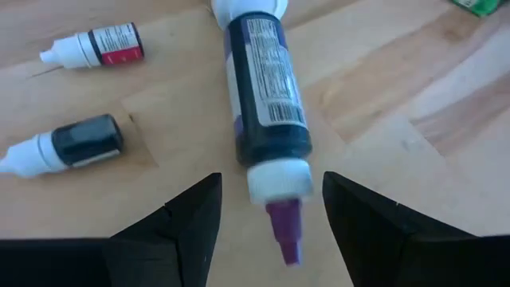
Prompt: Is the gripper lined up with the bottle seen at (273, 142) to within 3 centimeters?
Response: yes

